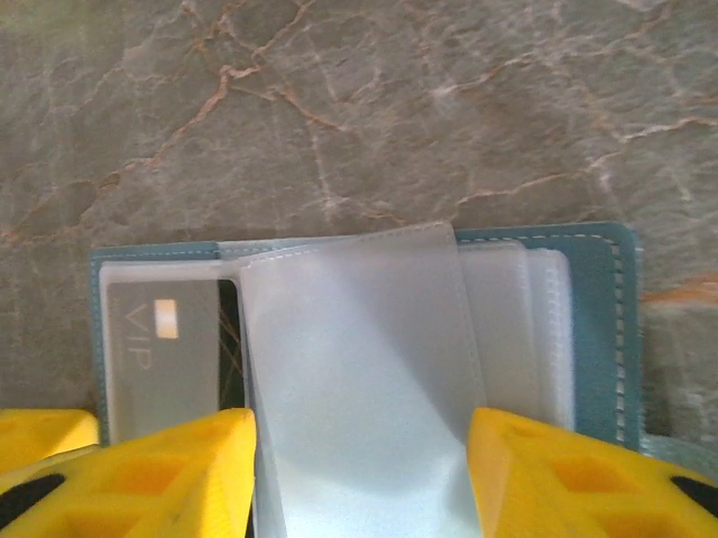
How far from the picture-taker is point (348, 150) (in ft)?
0.37

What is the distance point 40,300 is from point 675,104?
0.21 m

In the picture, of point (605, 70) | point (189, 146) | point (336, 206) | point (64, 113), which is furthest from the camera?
point (64, 113)

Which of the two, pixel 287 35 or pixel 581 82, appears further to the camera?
pixel 287 35

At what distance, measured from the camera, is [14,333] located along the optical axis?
179mm

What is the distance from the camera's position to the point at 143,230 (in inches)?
5.68

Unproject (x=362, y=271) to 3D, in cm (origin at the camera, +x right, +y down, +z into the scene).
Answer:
(0.0, 0.1, 9.5)

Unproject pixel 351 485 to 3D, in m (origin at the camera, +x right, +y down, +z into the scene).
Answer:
(-0.003, 0.050, 0.099)

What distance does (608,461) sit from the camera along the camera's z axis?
0.07m

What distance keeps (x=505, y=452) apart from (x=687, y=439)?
3.9 centimetres

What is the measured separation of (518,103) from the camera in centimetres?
9.4

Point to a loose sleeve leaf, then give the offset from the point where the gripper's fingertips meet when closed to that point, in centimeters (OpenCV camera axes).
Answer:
[359, 359], offset (-0.1, -1.5, 0.2)

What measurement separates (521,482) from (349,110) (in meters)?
0.09

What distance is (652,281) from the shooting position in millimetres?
85

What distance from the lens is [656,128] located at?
8.4 cm

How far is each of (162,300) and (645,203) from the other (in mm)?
121

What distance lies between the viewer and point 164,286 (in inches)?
4.86

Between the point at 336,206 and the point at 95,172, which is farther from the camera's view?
the point at 95,172
